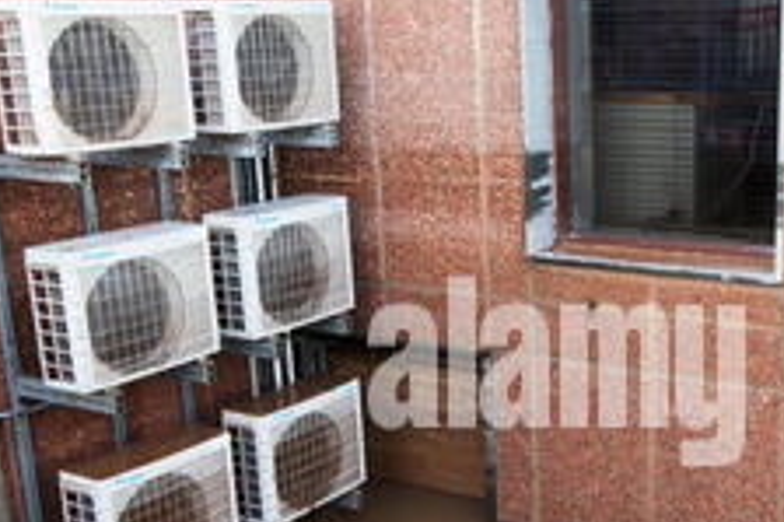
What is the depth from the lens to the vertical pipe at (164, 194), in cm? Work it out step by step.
Edges: (160, 168), (166, 221)
Actual size parallel to the image plane ≈ 22.0 cm
Apparent size = √((166 - 160)² + (221 - 168)²) = 53 px
Focal length ≈ 1130 px
Depth = focal length × actual size / apparent size = 1130 × 22.0 / 53 = 469.1 cm
